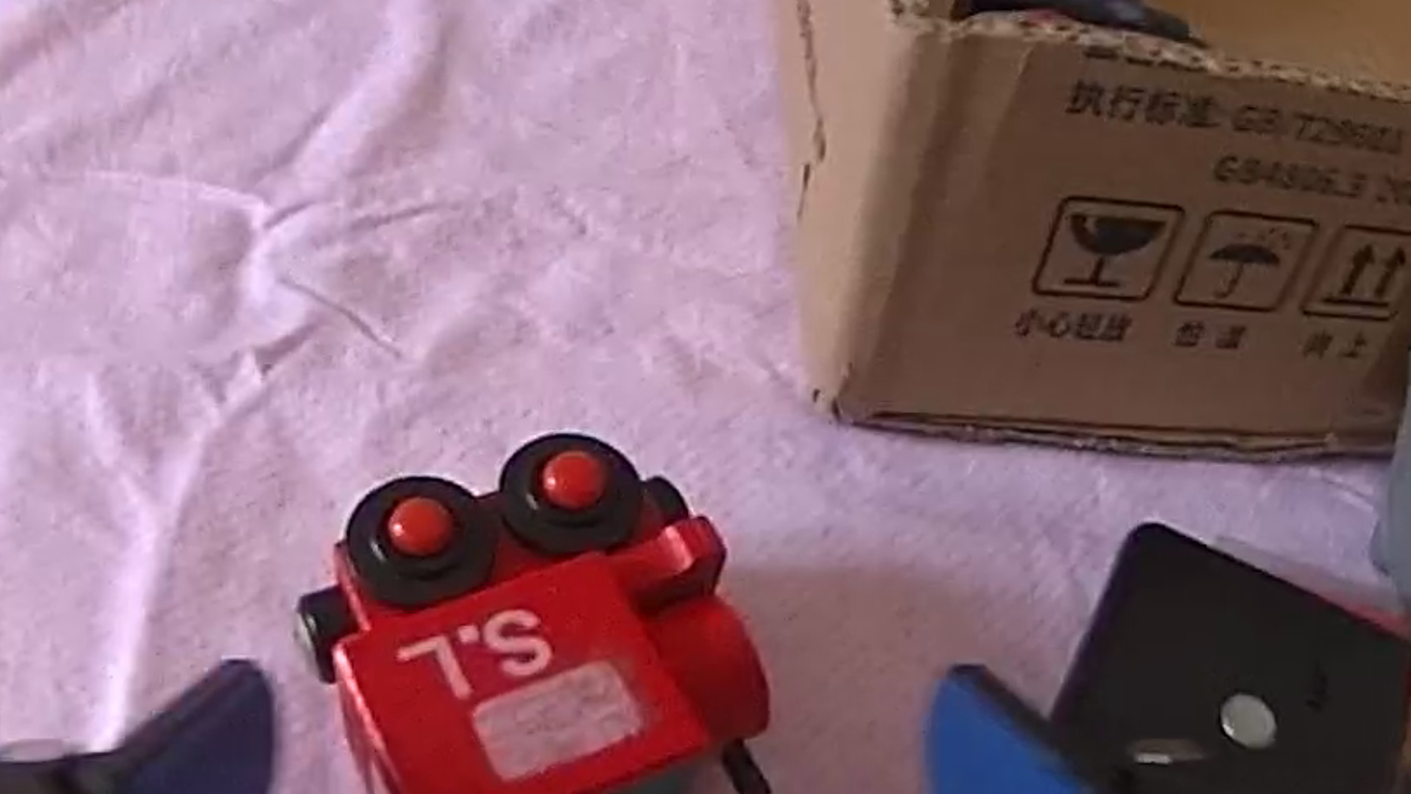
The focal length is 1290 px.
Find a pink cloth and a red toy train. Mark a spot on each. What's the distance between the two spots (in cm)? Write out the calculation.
Pink cloth: pixel (359, 132), depth ≈ 25.6 cm
Red toy train: pixel (533, 656), depth ≈ 13.6 cm
Difference across the image ≈ 9.0 cm
Depth difference = 25.6 - 13.6 = 12.0 cm
Total distance = √(difference across the image² + depth difference²) = √(9.0² + 12.0²) = 15.0 cm
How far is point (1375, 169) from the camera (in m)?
0.17
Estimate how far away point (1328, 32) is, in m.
0.31
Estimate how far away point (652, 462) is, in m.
0.20
